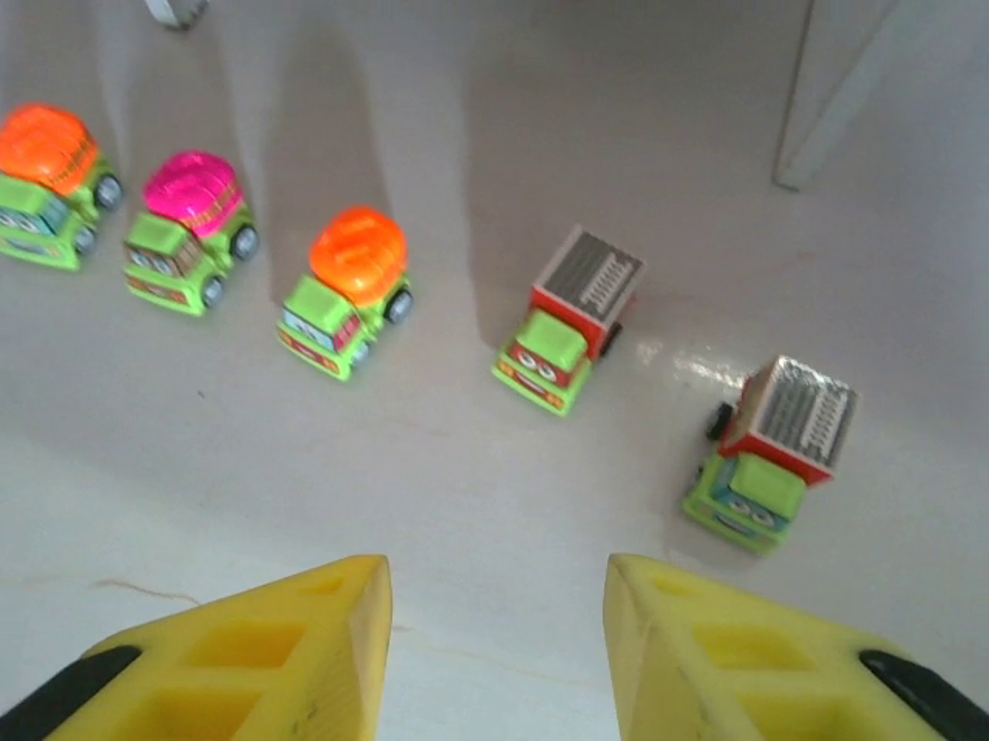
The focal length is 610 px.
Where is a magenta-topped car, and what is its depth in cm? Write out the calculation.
Position in the image: (183, 247)
Edge pixels: (170, 308), (221, 158)
Size in the image = √((221 - 170)² + (308 - 158)²) = 158 px
True size ≈ 5.5 cm
Depth = focal length × true size / size in the image = 610 × 5.5 / 158 = 21.2 cm
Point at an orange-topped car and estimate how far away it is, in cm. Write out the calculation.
Position in the image: (334, 315)
Edge pixels: (306, 360), (396, 225)
Size in the image = √((396 - 306)² + (360 - 225)²) = 162 px
True size ≈ 5.4 cm
Depth = focal length × true size / size in the image = 610 × 5.4 / 162 = 20.3 cm
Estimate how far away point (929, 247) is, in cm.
23.9
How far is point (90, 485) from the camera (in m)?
0.20
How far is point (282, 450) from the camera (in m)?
0.20
